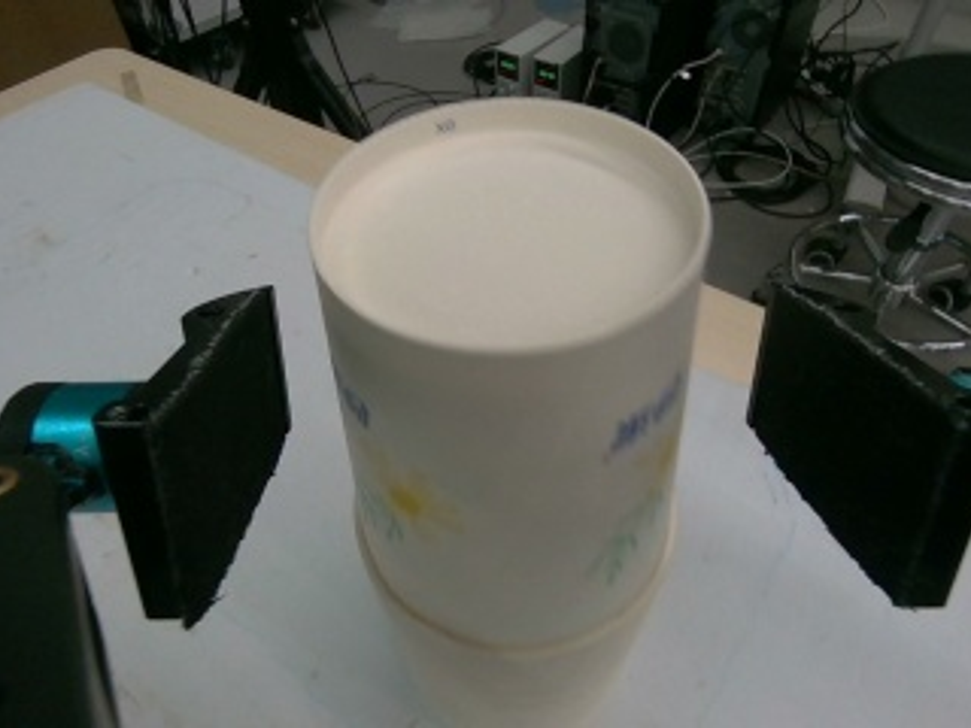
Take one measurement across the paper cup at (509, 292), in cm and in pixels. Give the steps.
Physical size ≈ 11.0 cm
Opposite edges: (509, 101), (509, 644)
Size in pixels = 644 - 101 = 543 px
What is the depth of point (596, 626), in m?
0.141
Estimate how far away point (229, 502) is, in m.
0.087
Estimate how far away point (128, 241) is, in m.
0.388
